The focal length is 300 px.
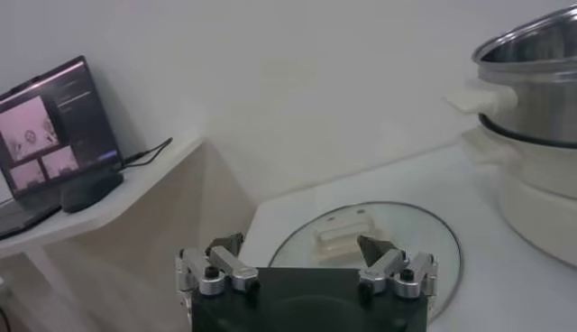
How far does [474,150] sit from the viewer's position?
13.06 inches

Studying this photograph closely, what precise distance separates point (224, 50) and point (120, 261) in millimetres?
686

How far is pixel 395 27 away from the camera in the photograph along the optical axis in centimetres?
54.9

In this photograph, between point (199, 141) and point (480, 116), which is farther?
point (199, 141)

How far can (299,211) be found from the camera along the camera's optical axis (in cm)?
61.4

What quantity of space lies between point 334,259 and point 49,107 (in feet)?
2.354

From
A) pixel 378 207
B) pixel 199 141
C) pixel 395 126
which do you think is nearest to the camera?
pixel 378 207

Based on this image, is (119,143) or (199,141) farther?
(119,143)

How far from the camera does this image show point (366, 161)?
0.657 metres

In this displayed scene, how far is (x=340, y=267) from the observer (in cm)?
42.2

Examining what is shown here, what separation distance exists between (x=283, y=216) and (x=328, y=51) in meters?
0.343

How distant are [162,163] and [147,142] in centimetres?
20.3

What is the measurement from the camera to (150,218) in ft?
2.611

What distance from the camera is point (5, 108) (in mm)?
701

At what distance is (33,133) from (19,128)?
4.2 cm

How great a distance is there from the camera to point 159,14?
0.599 m

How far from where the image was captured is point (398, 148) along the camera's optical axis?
2.088 feet

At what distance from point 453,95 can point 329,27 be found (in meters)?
0.325

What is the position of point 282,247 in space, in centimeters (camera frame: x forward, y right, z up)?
(52.2, -1.3, -14.1)

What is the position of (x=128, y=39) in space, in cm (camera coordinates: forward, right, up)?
(62.7, -34.4, 27.3)

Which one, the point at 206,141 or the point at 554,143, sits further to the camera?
the point at 206,141

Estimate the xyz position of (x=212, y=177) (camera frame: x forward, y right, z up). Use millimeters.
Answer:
(726, -190, -24)

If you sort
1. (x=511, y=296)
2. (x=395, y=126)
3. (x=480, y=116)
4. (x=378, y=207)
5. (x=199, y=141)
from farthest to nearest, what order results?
(x=199, y=141), (x=395, y=126), (x=378, y=207), (x=480, y=116), (x=511, y=296)
